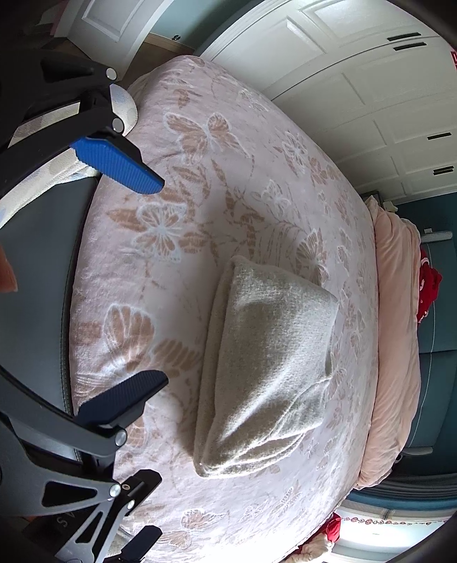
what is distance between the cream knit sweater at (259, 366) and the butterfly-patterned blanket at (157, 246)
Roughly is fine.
7 inches
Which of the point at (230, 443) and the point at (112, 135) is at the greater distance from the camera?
the point at (230, 443)
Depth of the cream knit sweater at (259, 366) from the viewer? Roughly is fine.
9 inches
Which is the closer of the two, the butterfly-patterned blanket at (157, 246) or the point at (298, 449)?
the butterfly-patterned blanket at (157, 246)
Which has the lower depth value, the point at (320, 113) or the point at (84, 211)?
the point at (84, 211)
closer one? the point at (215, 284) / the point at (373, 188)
the point at (215, 284)
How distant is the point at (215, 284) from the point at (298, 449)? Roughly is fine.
16 inches
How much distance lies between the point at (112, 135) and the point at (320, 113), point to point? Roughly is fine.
53 inches
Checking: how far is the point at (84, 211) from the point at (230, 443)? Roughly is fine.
12 inches
